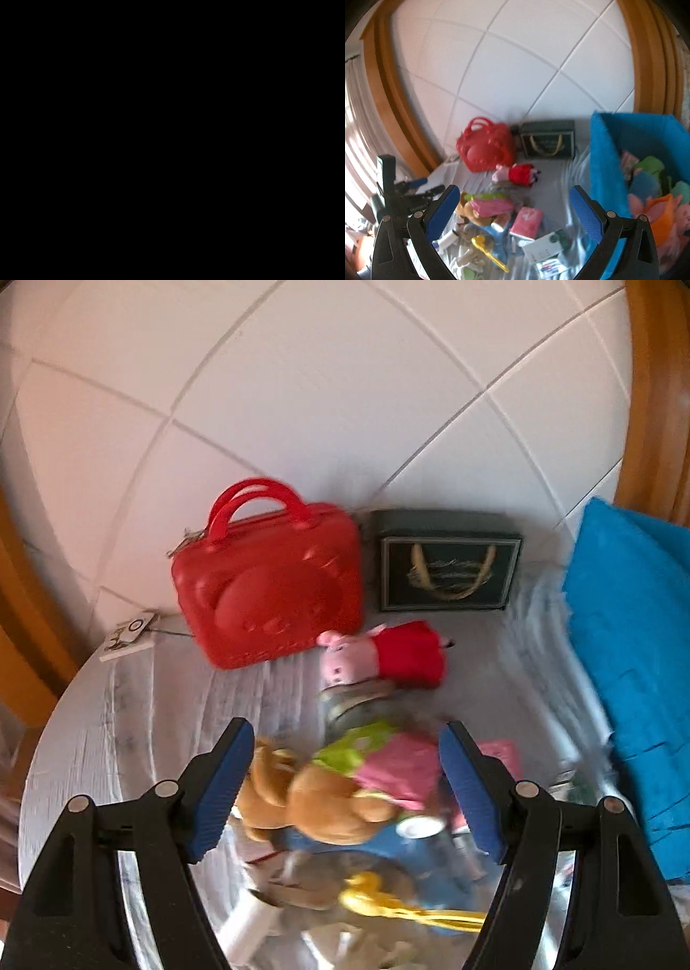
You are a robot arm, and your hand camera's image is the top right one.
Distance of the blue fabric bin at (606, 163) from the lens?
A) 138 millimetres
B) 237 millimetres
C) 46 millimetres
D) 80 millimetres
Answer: B)
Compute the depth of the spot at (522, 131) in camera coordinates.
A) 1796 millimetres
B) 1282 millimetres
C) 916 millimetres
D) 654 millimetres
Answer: D)
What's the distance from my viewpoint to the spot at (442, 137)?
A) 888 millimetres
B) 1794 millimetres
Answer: A)
